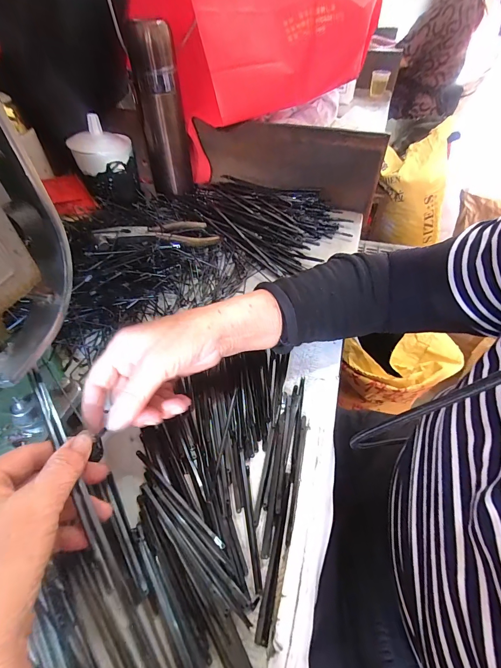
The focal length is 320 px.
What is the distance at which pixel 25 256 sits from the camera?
17.2cm

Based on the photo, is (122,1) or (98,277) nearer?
(98,277)

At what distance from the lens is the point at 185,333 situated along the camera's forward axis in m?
0.241

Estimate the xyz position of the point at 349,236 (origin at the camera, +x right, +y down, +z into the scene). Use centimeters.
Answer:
(15.4, -15.1, 49.1)

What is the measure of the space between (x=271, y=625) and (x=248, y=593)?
2.1 cm

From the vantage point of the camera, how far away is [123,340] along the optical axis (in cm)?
24.6

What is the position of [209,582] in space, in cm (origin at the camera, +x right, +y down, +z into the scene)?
(-2.7, 16.1, 20.5)

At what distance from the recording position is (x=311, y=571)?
207mm

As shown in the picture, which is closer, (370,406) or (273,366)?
(273,366)

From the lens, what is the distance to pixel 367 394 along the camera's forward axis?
2.149 feet

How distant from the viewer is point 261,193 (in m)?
0.519

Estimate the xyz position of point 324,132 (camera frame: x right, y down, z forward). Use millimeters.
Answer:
(116, -317, 496)

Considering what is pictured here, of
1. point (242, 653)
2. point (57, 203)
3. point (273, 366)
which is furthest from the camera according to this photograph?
point (57, 203)

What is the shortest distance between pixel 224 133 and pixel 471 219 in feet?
2.802

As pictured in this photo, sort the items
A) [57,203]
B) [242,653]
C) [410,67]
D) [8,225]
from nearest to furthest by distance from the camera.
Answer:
[8,225] → [242,653] → [57,203] → [410,67]

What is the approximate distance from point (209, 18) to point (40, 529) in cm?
60.9

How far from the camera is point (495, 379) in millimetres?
146

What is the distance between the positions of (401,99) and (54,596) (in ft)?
7.169

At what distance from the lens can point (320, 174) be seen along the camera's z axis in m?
0.518

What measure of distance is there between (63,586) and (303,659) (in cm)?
15.4

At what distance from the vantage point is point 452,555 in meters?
0.184

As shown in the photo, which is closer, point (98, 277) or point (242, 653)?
point (242, 653)
